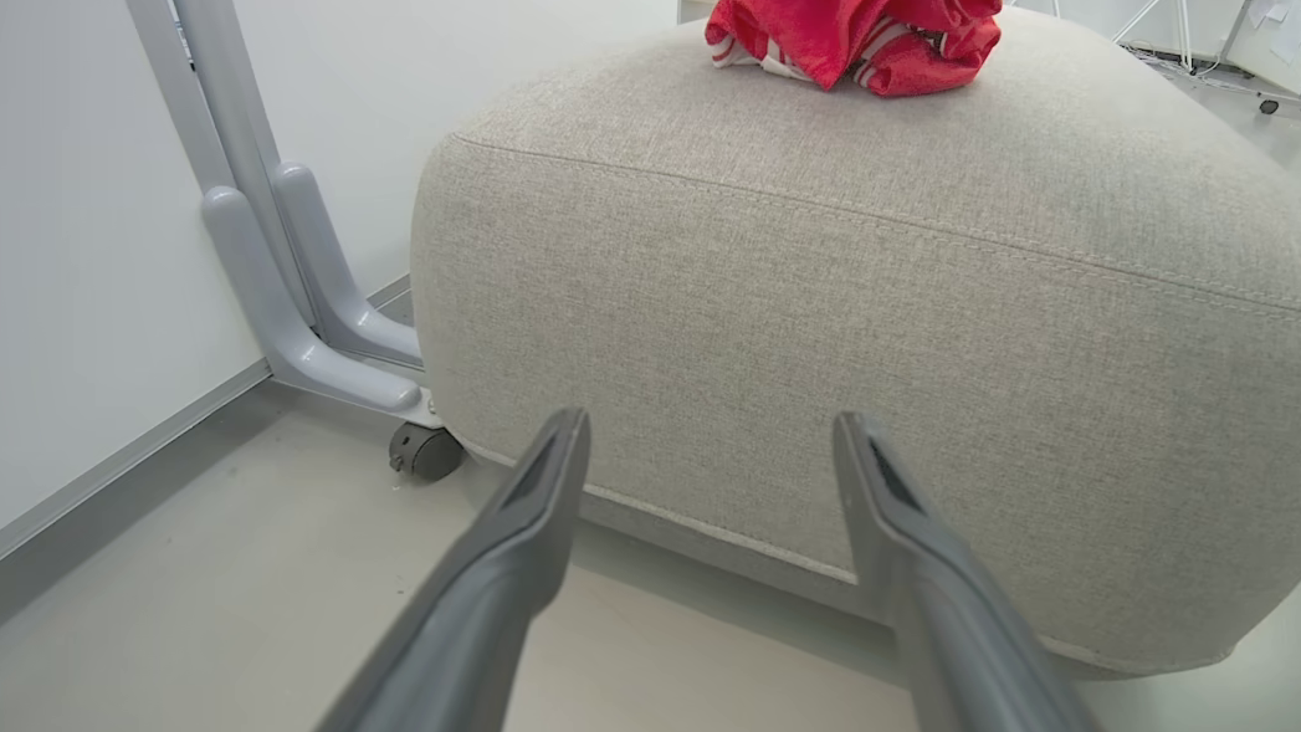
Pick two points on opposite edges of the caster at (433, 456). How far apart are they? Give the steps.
Physical span ≈ 6.2 cm
Opposite edges: (389, 447), (462, 462)
Apparent span = √((462 - 389)² + (462 - 447)²) = 75 px
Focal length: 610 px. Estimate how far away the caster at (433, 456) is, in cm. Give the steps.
Depth = focal length × physical span / apparent span = 610 × 6.2 / 75 = 50.4 cm
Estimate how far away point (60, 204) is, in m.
0.372
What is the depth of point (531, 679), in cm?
40.4
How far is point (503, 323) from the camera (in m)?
0.347
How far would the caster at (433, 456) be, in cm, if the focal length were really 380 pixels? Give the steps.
Depth = focal length × physical span / apparent span = 380 × 6.2 / 75 = 31.4 cm
